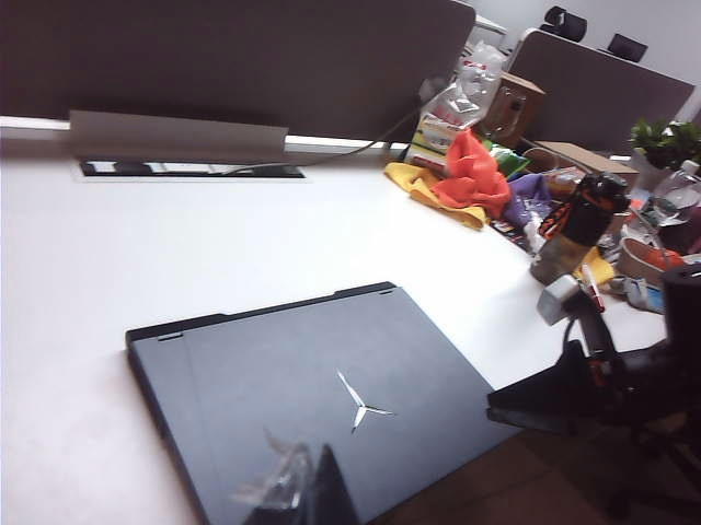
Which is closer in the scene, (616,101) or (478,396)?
(478,396)

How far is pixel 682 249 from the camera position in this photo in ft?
4.167

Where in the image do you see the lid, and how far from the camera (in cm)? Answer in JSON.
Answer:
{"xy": [296, 383], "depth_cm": 50.5}

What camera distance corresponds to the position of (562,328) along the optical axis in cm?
80.7

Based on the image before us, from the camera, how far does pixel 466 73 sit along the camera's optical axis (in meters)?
1.113

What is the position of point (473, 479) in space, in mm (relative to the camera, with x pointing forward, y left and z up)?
(1448, -330, -626)

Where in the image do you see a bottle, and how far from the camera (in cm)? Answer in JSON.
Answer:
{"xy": [575, 224], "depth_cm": 87.7}

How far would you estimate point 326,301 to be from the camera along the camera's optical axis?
0.627 metres

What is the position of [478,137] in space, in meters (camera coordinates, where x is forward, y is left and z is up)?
(1.169, -0.277, 0.298)

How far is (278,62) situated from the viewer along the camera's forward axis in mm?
878

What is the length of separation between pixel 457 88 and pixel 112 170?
0.738 m

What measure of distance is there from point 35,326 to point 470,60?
1.000 meters

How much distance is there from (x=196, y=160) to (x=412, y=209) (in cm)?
41.0

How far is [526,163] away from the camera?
1158mm

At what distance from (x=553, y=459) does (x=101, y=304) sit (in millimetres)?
1541

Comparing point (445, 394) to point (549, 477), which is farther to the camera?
point (549, 477)

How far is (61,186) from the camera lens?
0.663 metres

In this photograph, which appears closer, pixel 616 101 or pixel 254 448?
pixel 254 448

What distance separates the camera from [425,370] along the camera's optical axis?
590 mm
